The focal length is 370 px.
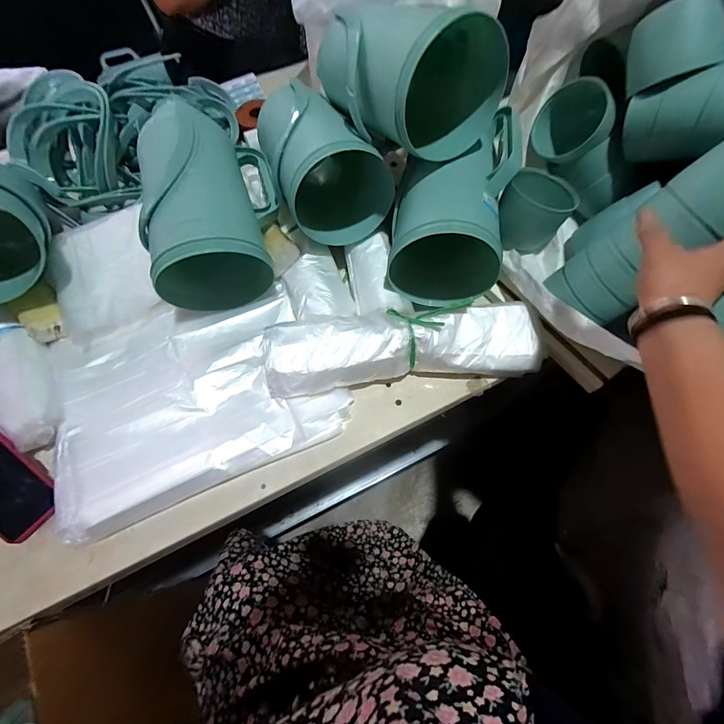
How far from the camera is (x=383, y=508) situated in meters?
1.047

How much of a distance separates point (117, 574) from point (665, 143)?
899 millimetres

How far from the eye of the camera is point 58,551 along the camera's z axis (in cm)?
47.0

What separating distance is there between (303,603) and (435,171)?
2.142 feet

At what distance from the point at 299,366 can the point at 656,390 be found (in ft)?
1.300

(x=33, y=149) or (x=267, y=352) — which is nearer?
(x=267, y=352)

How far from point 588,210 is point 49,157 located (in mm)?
1006

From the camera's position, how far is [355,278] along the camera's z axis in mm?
619

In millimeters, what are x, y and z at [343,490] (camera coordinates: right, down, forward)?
(-49, 332, 952)

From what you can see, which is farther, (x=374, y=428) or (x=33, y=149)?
(x=33, y=149)

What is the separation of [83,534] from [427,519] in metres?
0.820

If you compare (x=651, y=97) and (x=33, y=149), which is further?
(x=33, y=149)

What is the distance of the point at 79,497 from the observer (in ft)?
1.603

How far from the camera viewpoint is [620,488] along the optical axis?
2.462ft

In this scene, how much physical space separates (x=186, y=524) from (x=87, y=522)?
119 millimetres

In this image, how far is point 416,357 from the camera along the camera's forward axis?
0.539 metres

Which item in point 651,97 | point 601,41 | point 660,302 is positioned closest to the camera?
point 660,302

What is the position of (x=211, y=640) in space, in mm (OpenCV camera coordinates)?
(-195, 362, 477)

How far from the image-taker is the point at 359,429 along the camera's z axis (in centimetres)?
54.2

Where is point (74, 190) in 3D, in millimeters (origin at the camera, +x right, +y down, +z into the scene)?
(-590, -352, 753)

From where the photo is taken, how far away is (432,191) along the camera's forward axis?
52.9 centimetres

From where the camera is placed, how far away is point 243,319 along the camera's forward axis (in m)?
0.589

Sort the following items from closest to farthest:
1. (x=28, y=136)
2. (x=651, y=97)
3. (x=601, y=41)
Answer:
(x=651, y=97) < (x=601, y=41) < (x=28, y=136)
